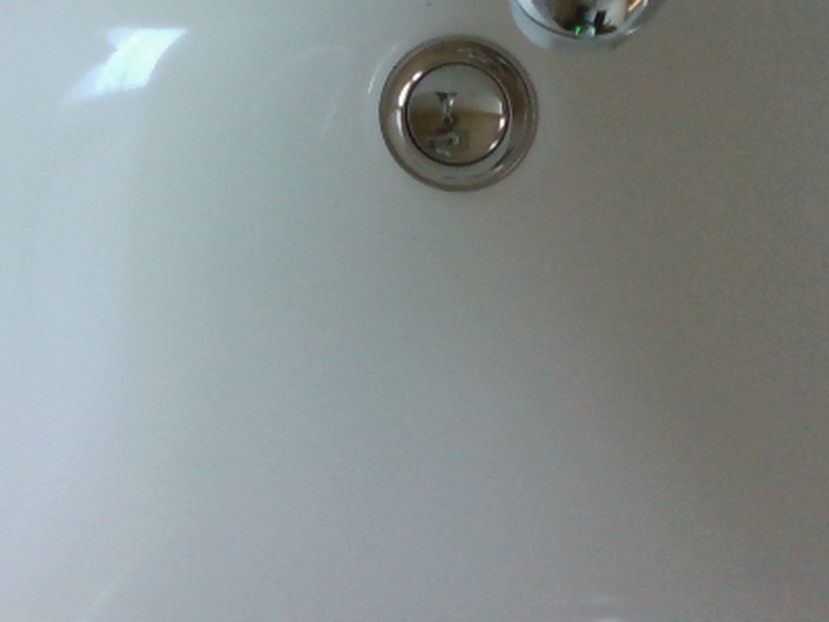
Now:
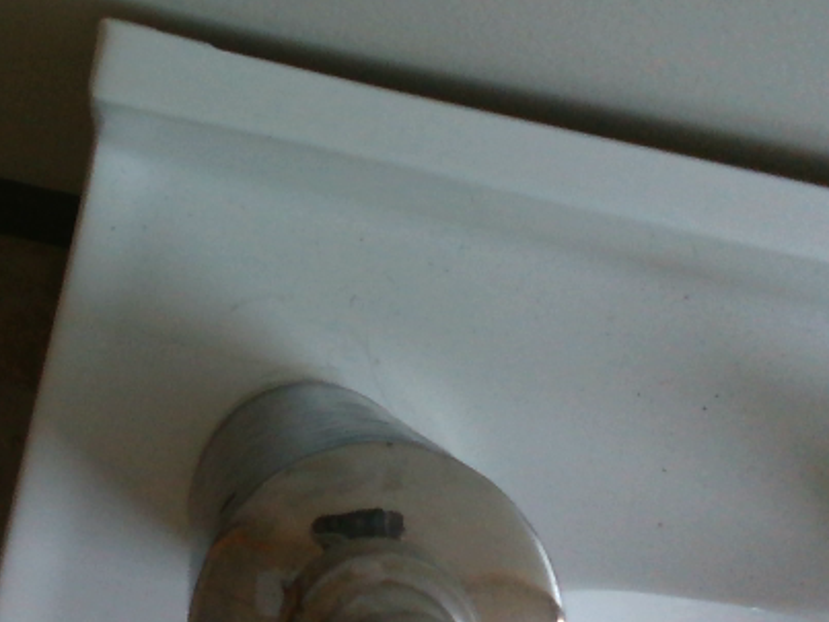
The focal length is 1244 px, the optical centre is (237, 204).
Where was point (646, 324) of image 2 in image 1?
out of view
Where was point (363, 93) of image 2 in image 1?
out of view
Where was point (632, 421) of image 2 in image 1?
out of view
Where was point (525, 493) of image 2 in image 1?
out of view
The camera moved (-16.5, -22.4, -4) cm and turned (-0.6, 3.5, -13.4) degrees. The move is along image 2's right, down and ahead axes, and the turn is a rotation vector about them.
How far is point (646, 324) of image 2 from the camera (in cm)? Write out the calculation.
Match in image 1: out of view, so can't triangulate
Depth ~ 33.2 cm
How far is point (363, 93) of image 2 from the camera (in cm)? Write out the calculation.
Match in image 1: out of view, so can't triangulate
Depth ~ 27.0 cm
